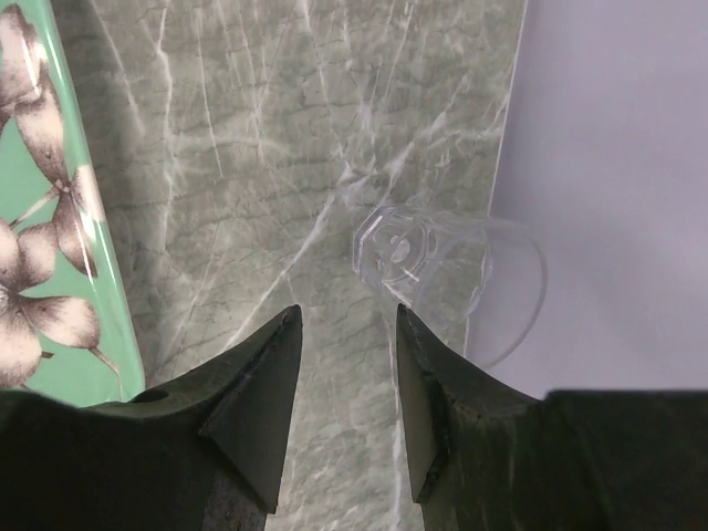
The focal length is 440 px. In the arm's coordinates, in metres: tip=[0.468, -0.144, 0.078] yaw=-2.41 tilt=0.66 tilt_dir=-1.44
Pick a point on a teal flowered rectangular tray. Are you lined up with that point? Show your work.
Teal flowered rectangular tray: at (68, 337)
Going straight down, the gripper lands at: (297, 260)
Gap right in the picture ≈ -0.095 m
Gap up in the picture ≈ -0.018 m
Picture right, in the arm's axes = (cos(yaw), sin(yaw)) = (cos(-2.41), sin(-2.41)) = (-0.744, -0.668)
Picture up, in the arm's axes = (-sin(yaw), cos(yaw)) = (0.668, -0.744)
Move = gap right · picture right + gap up · picture up = -0.095 · (-0.744, -0.668) + (-0.018) · (0.668, -0.744) = (0.059, 0.077) m
New position = tip + move = (0.468, -0.144) + (0.059, 0.077) = (0.527, -0.067) m
Length of the move = √(0.059² + 0.077²) = 0.097 m
Lined up (within 0.02 m)? 0.097 ≥ 0.02, so no
